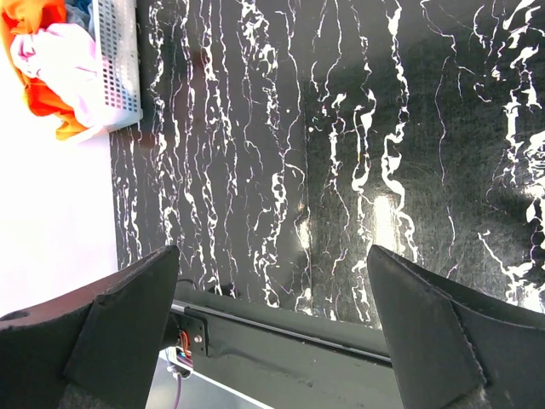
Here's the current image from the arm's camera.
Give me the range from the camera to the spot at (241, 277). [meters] The spot at (241, 277) sits about 0.553 m away.
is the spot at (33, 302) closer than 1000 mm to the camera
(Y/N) Y
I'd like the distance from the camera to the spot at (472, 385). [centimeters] Depth: 7.2 cm.
